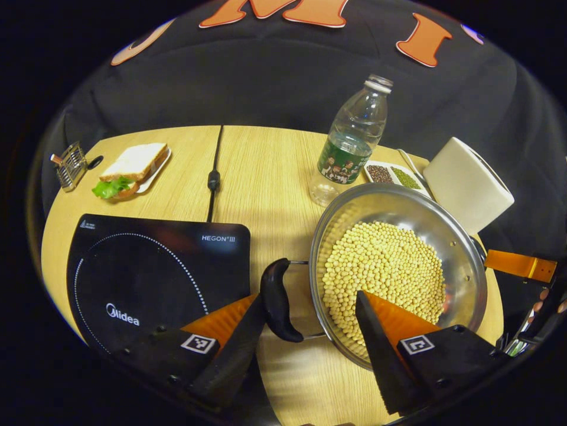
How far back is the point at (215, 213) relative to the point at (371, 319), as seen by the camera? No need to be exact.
0.16 metres

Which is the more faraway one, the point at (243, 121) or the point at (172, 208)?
the point at (243, 121)

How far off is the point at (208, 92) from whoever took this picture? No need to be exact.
0.31 metres

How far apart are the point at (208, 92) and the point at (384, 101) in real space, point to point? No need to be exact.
0.35 metres

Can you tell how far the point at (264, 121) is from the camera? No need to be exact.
0.37 metres

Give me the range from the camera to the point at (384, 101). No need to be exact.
0.15 metres

